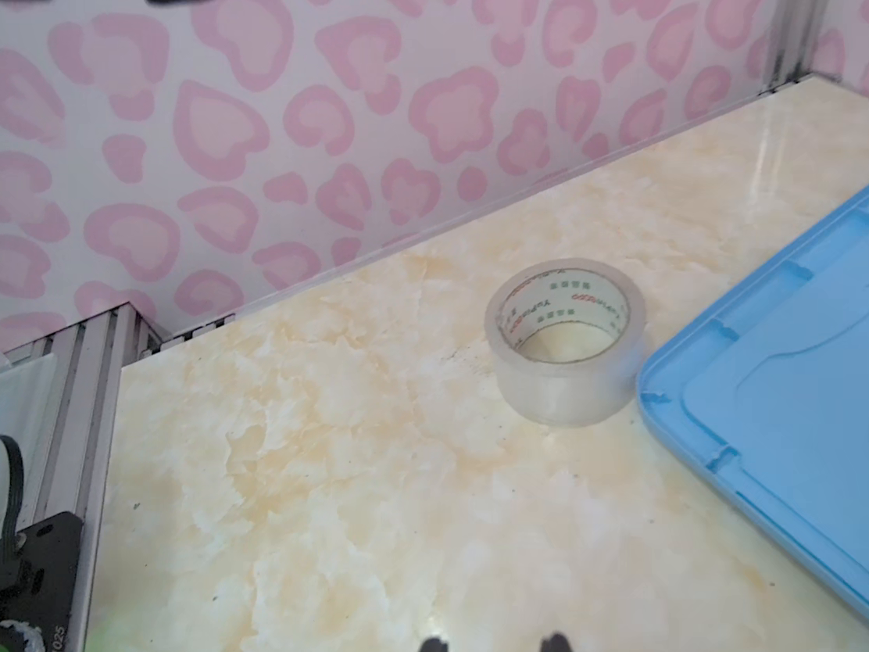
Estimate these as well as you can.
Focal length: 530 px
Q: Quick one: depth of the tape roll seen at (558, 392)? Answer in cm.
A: 30.3 centimetres
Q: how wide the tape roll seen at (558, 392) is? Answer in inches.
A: 3.5 inches
